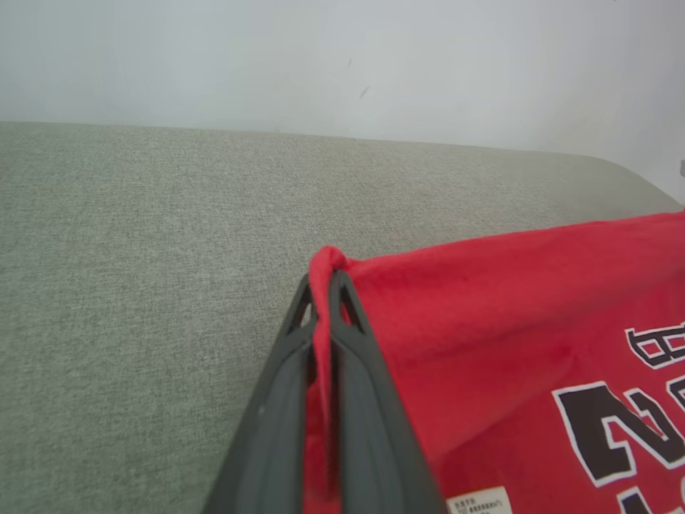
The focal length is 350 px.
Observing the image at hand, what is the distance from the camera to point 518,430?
15.4cm

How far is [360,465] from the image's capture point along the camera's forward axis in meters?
0.057

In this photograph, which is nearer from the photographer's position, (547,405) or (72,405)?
(72,405)

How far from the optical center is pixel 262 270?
0.175m

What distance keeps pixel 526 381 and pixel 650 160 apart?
96.8cm

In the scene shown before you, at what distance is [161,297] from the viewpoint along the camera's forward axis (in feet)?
0.489

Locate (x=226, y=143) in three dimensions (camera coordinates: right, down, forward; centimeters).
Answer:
(-9.5, -9.3, 27.3)

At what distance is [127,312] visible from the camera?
5.51 inches

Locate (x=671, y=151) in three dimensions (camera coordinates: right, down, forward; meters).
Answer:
(0.794, -0.254, 0.843)

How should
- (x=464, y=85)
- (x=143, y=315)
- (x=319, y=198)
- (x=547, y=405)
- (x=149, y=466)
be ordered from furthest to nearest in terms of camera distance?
(x=464, y=85)
(x=319, y=198)
(x=547, y=405)
(x=143, y=315)
(x=149, y=466)

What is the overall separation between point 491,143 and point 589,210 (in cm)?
31.8

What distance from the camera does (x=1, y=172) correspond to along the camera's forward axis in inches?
7.02

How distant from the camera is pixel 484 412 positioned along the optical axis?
150 millimetres

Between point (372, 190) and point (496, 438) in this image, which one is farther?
point (372, 190)

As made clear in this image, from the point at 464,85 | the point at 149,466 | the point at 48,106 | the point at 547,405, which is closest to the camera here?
the point at 149,466

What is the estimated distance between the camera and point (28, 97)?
328mm

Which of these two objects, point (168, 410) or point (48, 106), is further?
point (48, 106)

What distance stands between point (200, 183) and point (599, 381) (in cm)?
25.4

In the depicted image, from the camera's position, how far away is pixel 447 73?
49.9cm

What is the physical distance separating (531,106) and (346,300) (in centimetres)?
65.5

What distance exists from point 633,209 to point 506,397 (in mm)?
363

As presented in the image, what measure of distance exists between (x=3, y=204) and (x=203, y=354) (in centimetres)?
14.0

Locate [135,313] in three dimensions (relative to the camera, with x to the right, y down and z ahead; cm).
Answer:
(-8.8, 2.4, 14.1)
